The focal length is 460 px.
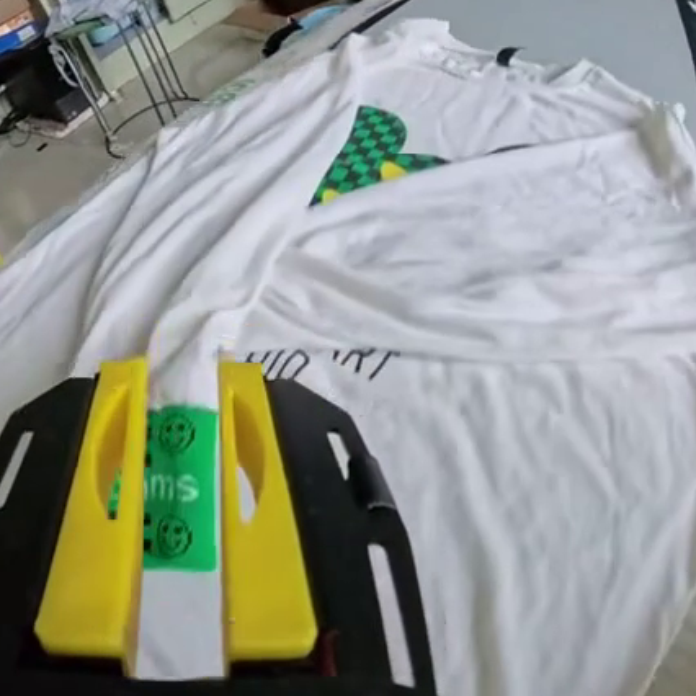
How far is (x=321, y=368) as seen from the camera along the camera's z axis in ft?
1.12

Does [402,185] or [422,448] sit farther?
[402,185]

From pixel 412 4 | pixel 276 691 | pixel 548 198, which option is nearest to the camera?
pixel 276 691

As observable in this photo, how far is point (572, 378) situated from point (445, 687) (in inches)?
8.51

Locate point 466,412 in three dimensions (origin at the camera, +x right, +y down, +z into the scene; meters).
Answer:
(0.082, 0.042, 0.317)

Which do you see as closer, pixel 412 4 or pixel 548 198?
pixel 548 198

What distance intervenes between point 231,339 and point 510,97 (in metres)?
0.47

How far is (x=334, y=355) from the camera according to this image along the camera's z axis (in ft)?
1.14

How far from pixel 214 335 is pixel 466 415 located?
190mm

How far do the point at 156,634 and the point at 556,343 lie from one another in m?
0.33

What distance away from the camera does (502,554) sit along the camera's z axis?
264mm

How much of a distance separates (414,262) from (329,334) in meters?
0.10

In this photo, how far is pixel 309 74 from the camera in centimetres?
58.4

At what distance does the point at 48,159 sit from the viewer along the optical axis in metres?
1.79

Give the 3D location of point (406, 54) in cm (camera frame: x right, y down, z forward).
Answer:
(10.9, -40.8, 60.2)

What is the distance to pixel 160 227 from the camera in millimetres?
418

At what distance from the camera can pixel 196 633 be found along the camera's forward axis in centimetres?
22.6

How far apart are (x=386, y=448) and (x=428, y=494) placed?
0.04 m

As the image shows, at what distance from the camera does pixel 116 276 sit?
1.281ft

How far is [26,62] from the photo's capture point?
164.5 centimetres

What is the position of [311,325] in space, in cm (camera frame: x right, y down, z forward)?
(-2.7, -1.7, 35.3)

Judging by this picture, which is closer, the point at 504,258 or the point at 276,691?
the point at 276,691

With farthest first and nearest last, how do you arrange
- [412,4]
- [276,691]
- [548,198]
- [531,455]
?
1. [412,4]
2. [548,198]
3. [531,455]
4. [276,691]
